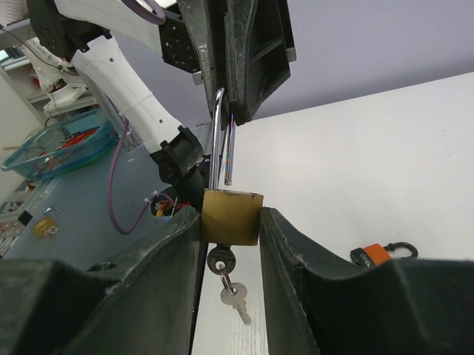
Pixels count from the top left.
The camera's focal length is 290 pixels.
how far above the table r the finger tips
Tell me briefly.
I'd estimate 28.8 centimeters.

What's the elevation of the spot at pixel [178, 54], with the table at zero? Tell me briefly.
Its height is 31.0 centimeters.

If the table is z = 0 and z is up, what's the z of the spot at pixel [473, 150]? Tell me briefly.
It's 0.0 centimeters up.

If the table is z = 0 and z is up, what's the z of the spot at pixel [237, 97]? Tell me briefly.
It's 33.2 centimeters up.

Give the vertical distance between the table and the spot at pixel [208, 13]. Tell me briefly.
It's 36.4 centimeters up.

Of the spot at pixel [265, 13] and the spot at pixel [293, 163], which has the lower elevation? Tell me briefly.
The spot at pixel [293, 163] is lower.

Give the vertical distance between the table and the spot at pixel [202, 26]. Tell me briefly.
Its height is 36.0 centimeters.

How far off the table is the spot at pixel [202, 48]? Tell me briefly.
Its height is 35.2 centimeters.

